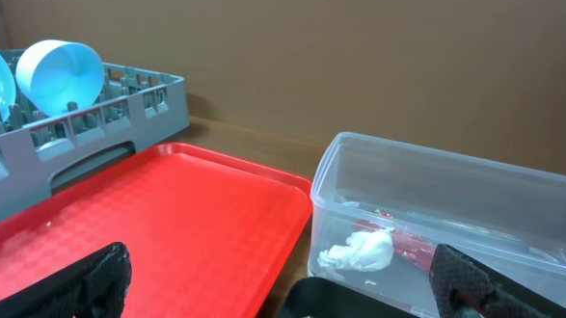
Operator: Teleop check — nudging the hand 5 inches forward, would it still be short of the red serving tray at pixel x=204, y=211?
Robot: yes
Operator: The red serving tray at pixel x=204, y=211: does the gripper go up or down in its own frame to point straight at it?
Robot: down
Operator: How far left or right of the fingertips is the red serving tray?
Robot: left by 3.9 inches
